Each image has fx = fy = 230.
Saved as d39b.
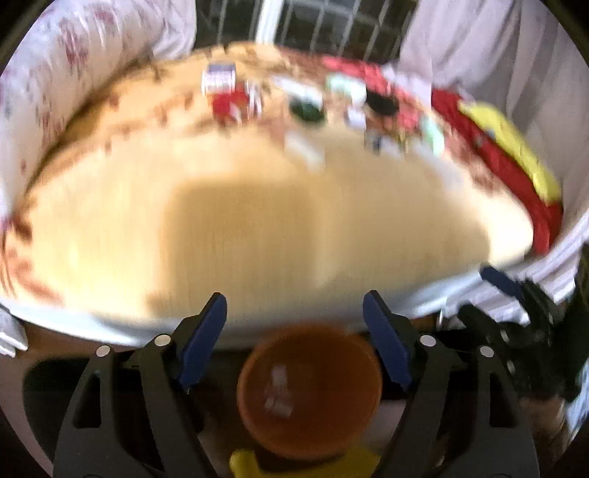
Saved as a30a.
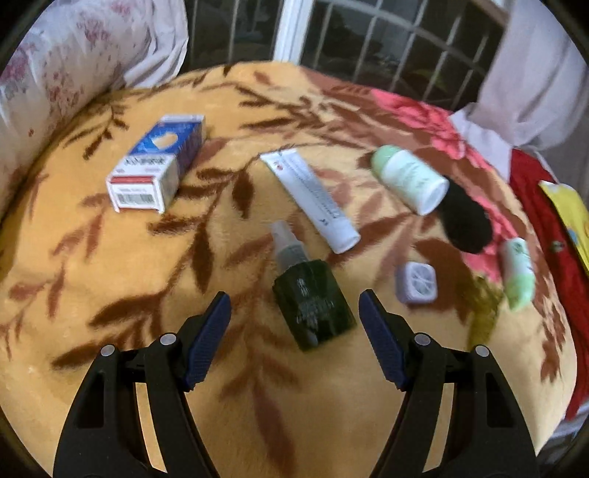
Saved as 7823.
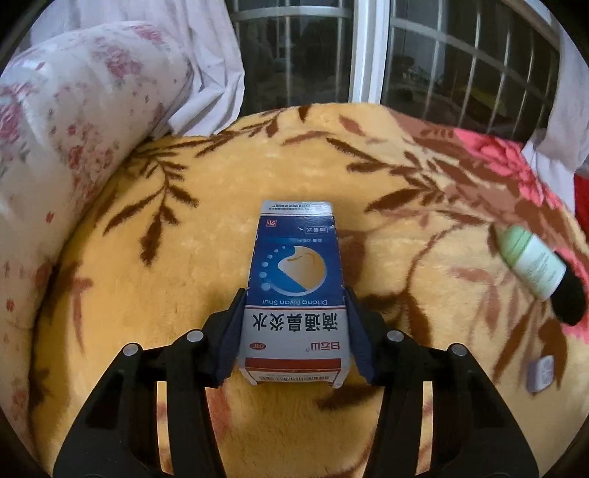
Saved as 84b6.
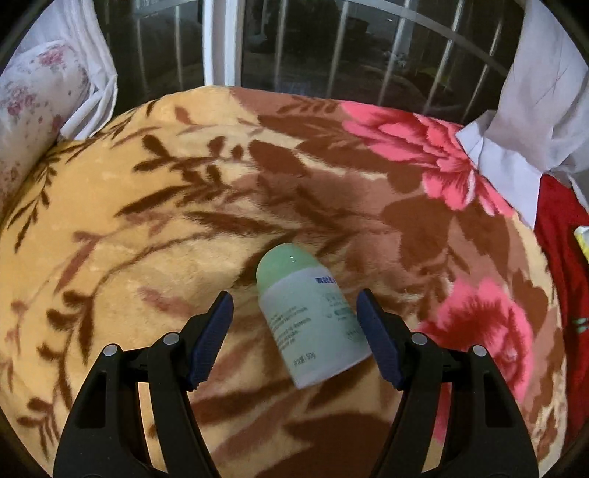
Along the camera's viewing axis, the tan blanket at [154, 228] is 166mm out.
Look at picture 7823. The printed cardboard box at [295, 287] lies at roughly 115mm from the camera.
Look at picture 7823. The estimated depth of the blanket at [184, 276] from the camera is 150mm.
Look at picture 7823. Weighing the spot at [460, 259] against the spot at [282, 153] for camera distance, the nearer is the spot at [460, 259].
